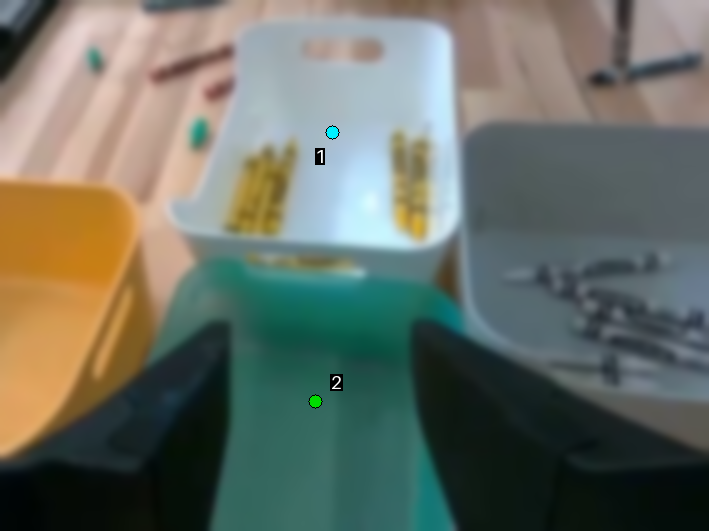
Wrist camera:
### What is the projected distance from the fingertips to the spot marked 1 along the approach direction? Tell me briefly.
About 317 millimetres along the axis.

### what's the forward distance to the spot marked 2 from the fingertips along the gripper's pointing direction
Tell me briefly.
About 143 millimetres, forward only.

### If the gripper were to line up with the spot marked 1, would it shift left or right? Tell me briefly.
Should be right.

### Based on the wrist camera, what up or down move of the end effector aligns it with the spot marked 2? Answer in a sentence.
That's 113 millimetres down, gripper frame.

